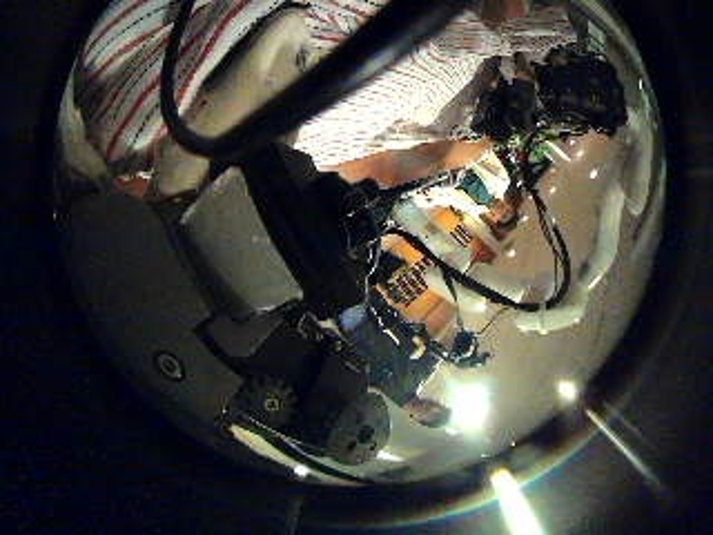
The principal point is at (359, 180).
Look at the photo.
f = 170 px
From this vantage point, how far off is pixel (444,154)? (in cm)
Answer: About 40.7cm.
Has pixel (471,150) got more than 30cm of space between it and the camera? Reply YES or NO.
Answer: YES.
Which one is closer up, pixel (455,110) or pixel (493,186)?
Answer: Pixel (455,110).
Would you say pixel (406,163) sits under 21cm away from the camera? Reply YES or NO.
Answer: NO.
